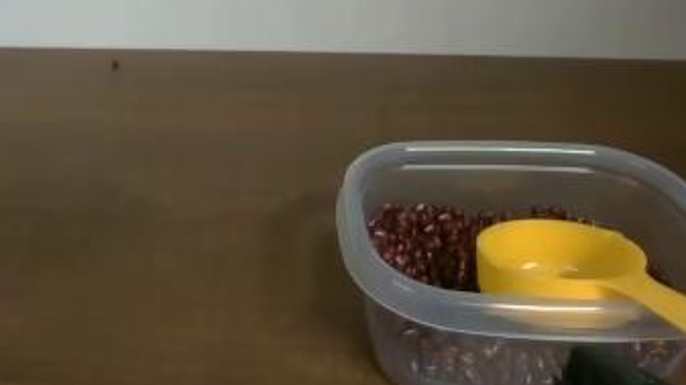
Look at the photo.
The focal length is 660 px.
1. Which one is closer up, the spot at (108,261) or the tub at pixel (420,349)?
the tub at pixel (420,349)
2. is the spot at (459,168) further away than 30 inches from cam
no
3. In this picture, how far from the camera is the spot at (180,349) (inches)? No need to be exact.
12 inches
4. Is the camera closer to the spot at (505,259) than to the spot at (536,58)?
yes
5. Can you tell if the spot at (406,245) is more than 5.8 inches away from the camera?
yes
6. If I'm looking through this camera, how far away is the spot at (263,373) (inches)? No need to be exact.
12 inches
